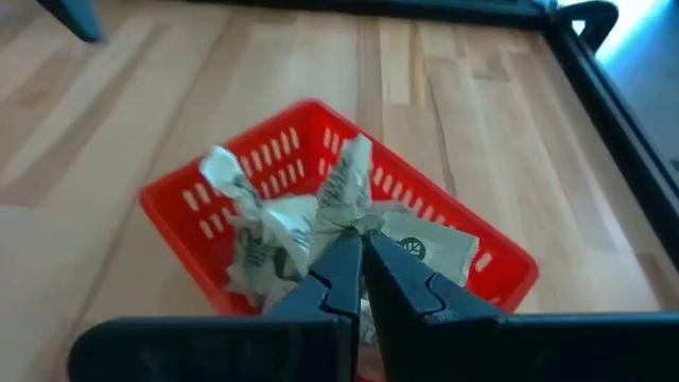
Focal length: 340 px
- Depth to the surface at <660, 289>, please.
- 205 mm
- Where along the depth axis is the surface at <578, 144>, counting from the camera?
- 278 mm
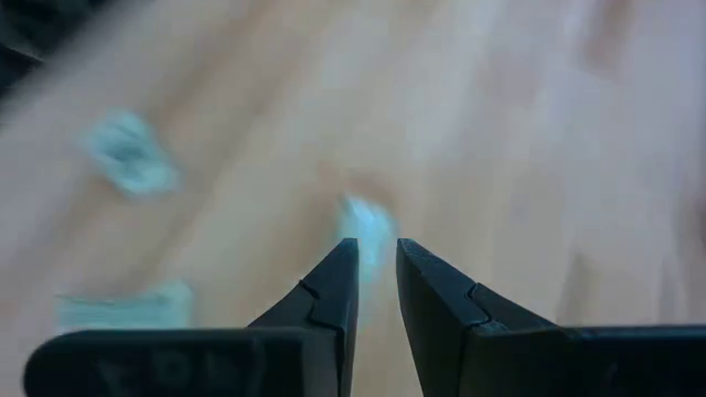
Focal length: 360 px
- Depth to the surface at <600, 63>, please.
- 234 mm
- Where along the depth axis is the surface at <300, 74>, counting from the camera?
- 226 mm
